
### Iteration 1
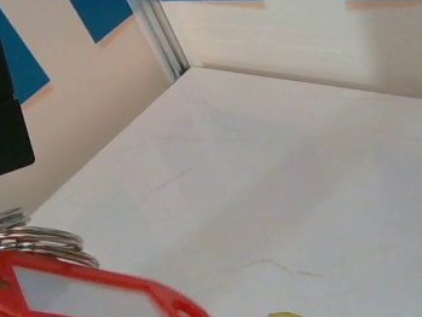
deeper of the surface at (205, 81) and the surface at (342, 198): the surface at (205, 81)
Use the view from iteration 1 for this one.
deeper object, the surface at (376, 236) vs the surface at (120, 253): the surface at (120, 253)

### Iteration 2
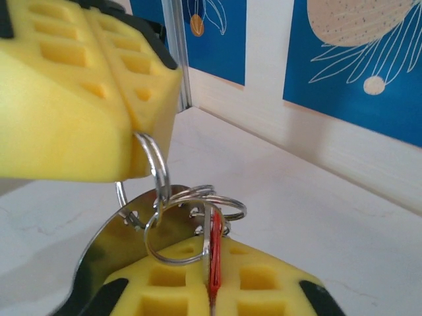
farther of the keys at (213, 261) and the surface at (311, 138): the surface at (311, 138)
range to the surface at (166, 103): 7 centimetres
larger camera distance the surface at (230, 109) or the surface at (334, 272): the surface at (230, 109)

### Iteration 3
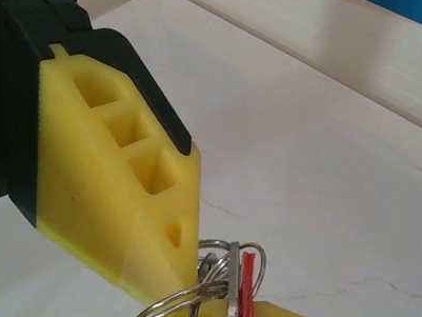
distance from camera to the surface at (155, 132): 10 centimetres
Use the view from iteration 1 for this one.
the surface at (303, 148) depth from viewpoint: 63 centimetres
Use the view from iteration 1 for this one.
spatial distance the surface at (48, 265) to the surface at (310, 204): 50 centimetres
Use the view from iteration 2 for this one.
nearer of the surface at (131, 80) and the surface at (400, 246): the surface at (131, 80)
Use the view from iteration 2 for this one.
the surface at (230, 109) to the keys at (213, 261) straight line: 76 centimetres
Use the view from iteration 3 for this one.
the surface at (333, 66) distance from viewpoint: 64 centimetres
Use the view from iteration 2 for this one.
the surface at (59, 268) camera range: 46 centimetres
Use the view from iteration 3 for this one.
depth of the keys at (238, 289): 7 centimetres
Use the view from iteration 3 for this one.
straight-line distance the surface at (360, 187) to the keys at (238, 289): 47 centimetres
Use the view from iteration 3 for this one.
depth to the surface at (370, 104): 59 centimetres
